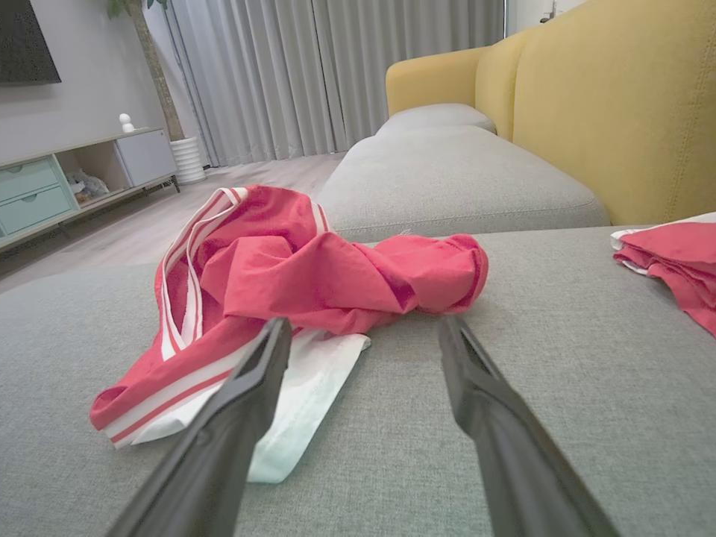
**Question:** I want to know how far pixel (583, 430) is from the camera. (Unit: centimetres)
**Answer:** 17.7 cm

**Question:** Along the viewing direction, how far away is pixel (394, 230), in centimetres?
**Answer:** 63.6 cm

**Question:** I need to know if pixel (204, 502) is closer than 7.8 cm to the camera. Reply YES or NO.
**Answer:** YES

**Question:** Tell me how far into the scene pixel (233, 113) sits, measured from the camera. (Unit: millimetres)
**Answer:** 3835 mm

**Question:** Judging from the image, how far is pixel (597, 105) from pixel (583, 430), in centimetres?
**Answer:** 74.5 cm

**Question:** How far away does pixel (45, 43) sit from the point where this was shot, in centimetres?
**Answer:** 227.8 cm

